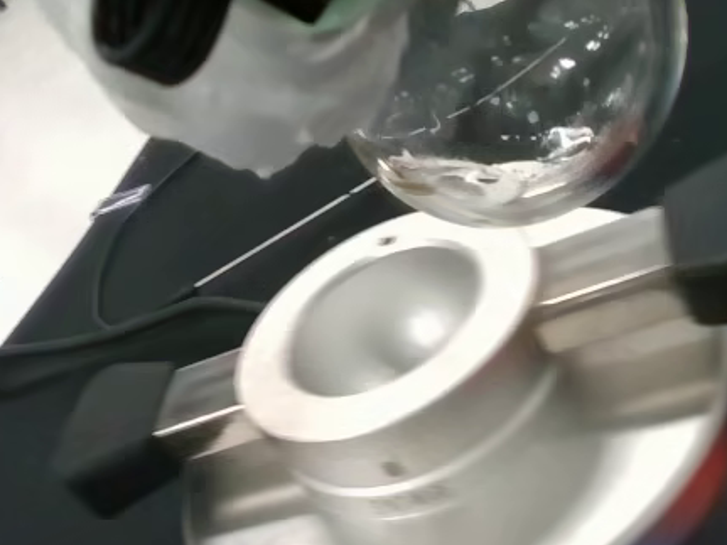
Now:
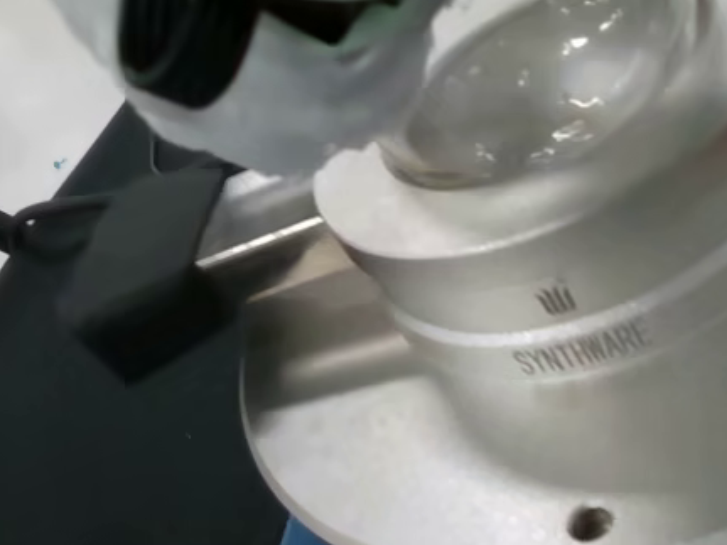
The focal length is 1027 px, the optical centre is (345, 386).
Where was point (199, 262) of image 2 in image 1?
[156, 433]
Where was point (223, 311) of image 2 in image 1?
[173, 467]
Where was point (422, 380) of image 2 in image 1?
[313, 517]
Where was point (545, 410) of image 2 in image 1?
[392, 538]
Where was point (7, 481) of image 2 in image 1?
out of view
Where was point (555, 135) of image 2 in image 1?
[394, 359]
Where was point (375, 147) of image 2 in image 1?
[279, 359]
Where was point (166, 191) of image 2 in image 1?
[130, 378]
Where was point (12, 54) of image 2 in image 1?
out of view
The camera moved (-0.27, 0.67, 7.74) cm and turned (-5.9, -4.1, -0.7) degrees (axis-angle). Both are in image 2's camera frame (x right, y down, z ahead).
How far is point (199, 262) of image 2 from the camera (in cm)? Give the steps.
Same point in image 1: (156, 433)
Lens distortion: small
Without the rotation = (156, 433) rotated by (5.9, 4.1, 0.7) degrees = (231, 325)
Disparity in y = 325 - 262 = 63 px
Pixels from centre = 325 - 386 = -61 px
Depth = (focal length × move down - pixels from centre × move ahead) / disparity = (1027 × 0.67 - (-61) × 7.74) / 63 = (688.09 - (-472.14)) / 63 = 1160.23 / 63 = 18.4 cm
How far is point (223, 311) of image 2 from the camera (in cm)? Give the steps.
Same point in image 1: (173, 467)
Lens distortion: small
Without the rotation = (173, 467) rotated by (5.9, 4.1, 0.7) degrees = (248, 359)
Disparity in y = 359 - 311 = 48 px
Pixels from centre = 359 - 386 = -27 px
Depth = (focal length × move down - pixels from centre × move ahead) / disparity = (1027 × 0.67 - (-27) × 7.74) / 48 = (688.09 - (-208.98)) / 48 = 897.07 / 48 = 18.7 cm
